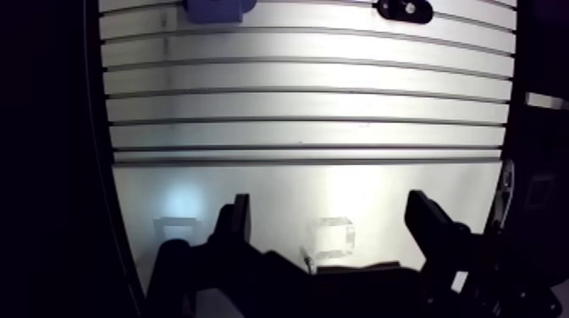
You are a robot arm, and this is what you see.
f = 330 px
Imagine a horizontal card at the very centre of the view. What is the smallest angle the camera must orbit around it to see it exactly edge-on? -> 71°
